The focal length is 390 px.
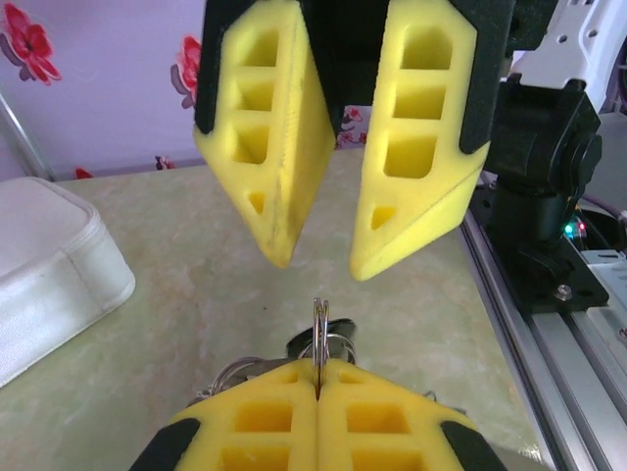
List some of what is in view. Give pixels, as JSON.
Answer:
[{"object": "keyring", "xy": [319, 329]}]

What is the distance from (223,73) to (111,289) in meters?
0.355

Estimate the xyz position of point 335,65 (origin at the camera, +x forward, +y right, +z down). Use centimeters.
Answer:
(13.4, 0.8, -5.9)

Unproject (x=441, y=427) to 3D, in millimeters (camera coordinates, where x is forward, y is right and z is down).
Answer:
(62, 21, 31)

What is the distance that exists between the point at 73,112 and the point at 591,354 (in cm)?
81.3

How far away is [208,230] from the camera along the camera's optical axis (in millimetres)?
496

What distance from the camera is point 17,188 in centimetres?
45.2

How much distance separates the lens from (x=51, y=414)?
30.6 centimetres

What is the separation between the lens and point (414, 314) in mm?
335

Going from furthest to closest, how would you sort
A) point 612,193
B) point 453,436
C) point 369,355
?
point 612,193 > point 369,355 > point 453,436

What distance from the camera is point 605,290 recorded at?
0.316 meters

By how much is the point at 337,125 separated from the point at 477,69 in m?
0.071

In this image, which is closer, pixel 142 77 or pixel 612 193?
pixel 612 193

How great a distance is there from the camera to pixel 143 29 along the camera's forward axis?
600mm

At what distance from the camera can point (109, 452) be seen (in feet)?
0.898

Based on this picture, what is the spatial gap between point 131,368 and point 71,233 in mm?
138

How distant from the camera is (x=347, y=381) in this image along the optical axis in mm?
81
